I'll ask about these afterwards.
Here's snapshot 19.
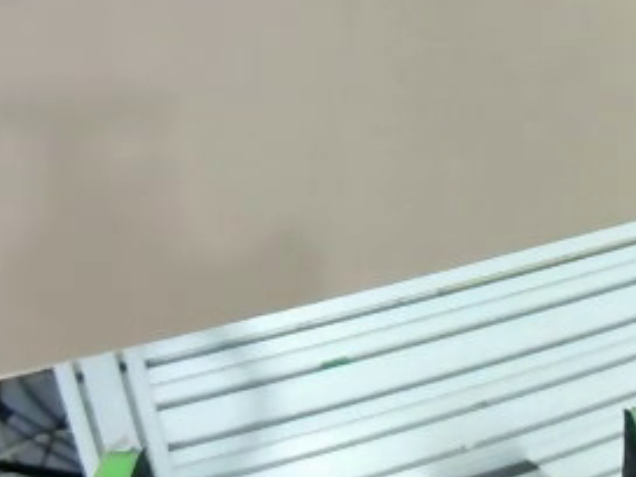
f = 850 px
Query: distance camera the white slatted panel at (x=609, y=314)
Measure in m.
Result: 0.613
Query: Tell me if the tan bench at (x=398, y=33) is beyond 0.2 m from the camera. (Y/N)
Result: Y.
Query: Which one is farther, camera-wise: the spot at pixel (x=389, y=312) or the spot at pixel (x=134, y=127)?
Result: spot at pixel (x=389, y=312)
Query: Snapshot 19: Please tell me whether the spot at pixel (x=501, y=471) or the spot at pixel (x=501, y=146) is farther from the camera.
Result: spot at pixel (x=501, y=471)
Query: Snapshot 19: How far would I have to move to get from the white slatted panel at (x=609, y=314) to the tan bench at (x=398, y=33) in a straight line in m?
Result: 0.312
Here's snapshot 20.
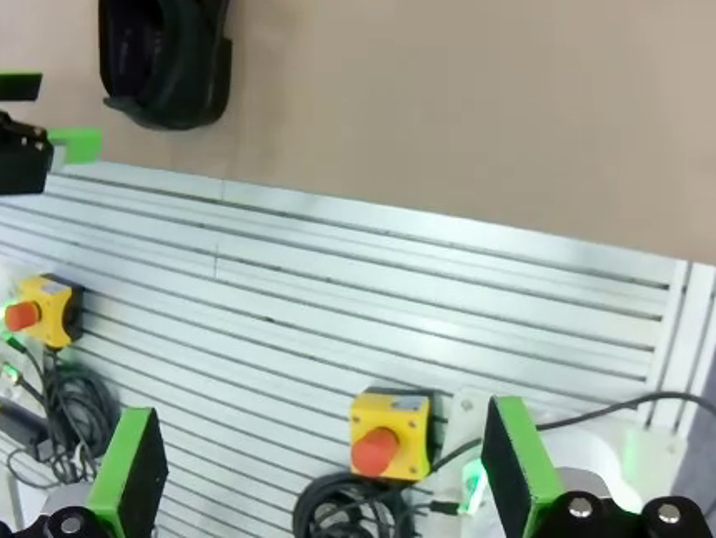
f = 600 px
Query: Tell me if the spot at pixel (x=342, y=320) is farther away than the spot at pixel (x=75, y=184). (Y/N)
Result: N.
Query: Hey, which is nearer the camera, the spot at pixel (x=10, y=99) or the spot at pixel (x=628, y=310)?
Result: spot at pixel (x=10, y=99)
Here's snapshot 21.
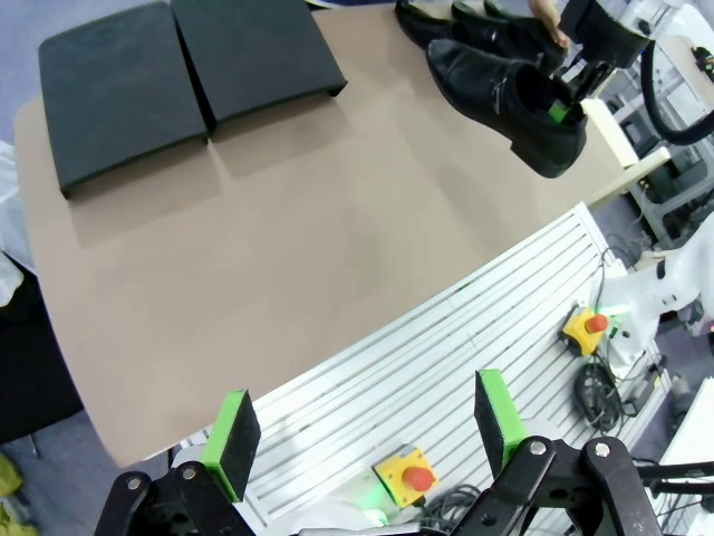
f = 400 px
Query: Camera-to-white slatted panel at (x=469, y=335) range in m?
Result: 0.741
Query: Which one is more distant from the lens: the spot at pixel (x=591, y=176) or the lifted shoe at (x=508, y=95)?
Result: spot at pixel (x=591, y=176)
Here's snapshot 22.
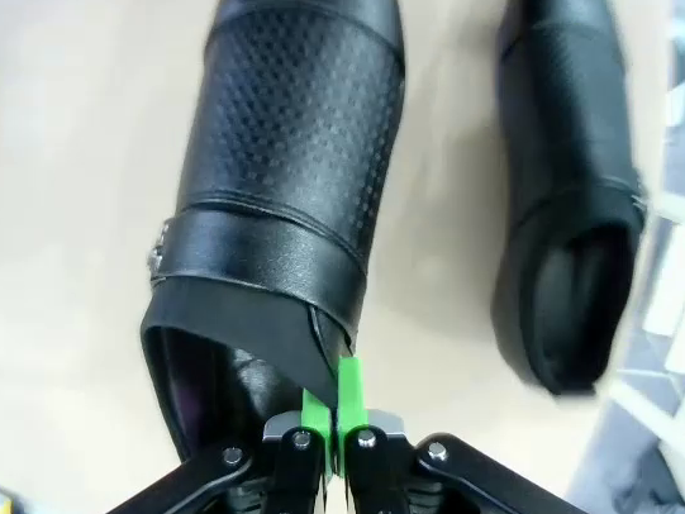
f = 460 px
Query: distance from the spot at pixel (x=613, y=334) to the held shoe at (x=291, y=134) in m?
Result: 0.206
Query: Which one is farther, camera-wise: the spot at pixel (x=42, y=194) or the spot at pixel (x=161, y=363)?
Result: spot at pixel (x=42, y=194)
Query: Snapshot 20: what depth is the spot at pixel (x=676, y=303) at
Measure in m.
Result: 0.510
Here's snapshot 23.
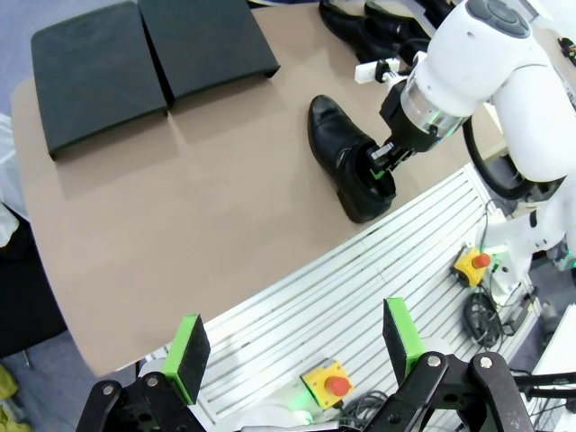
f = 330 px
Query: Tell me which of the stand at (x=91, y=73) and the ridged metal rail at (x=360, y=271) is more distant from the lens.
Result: ridged metal rail
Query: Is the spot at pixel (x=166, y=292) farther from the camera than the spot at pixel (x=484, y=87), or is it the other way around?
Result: spot at pixel (x=166, y=292)
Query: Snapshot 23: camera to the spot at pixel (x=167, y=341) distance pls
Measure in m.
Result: 0.444
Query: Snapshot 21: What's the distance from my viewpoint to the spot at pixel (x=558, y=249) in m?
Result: 0.880
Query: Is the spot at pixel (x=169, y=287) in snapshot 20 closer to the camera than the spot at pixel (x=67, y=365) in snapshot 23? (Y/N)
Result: Y.
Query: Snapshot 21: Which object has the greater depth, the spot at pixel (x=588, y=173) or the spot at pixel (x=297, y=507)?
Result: spot at pixel (x=588, y=173)
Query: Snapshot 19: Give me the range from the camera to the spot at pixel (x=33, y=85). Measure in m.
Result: 0.387
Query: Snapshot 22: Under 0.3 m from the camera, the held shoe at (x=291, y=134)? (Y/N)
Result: Y.
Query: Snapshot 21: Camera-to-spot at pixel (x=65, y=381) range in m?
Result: 0.802
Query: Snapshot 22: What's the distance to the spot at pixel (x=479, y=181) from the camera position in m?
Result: 0.286
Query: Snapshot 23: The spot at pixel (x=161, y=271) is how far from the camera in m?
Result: 0.472
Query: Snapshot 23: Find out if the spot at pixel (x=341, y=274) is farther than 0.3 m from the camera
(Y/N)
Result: Y.
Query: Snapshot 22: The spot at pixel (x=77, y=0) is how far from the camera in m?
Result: 0.258
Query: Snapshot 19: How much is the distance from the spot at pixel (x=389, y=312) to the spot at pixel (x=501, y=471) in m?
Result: 0.155
